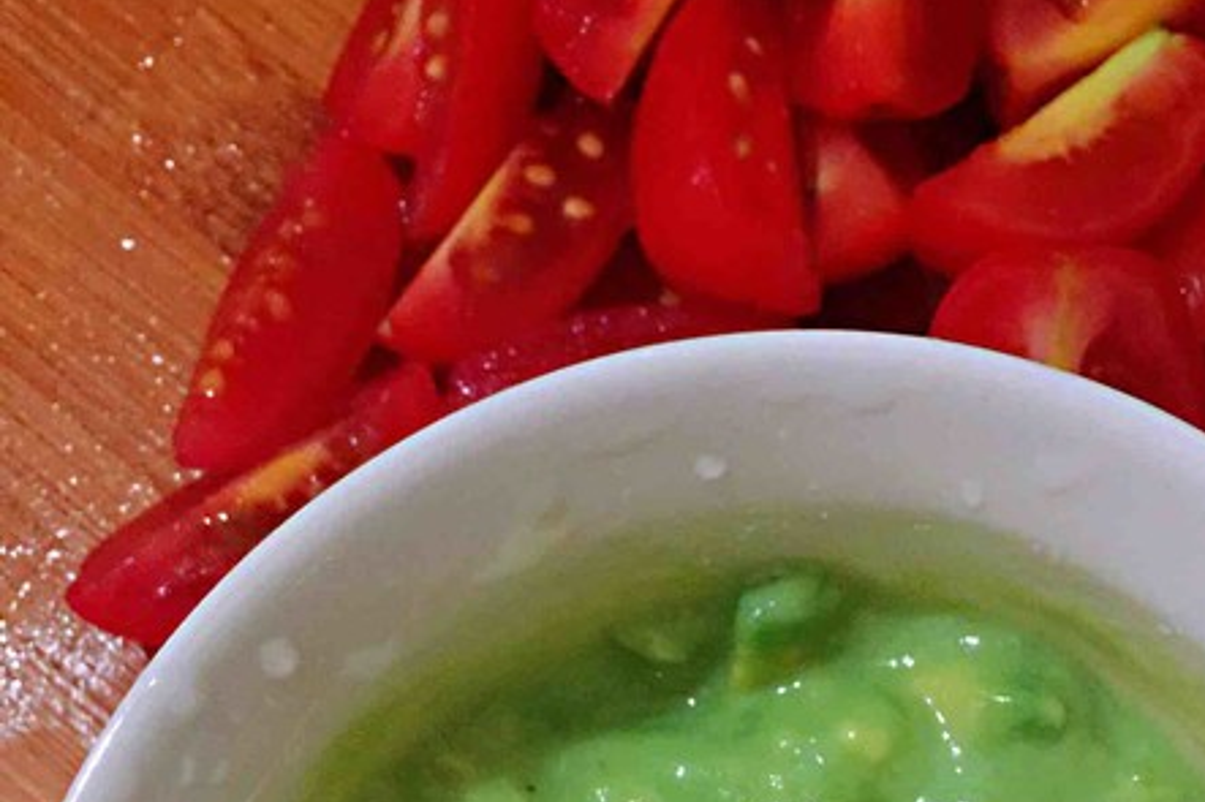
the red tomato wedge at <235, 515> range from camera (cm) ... 24.7
